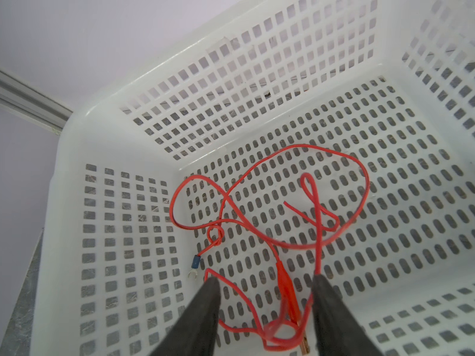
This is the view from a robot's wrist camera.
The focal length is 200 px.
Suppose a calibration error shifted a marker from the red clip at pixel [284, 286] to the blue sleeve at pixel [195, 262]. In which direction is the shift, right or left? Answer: Left
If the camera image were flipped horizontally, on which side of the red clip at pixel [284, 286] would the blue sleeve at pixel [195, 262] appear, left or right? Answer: Right
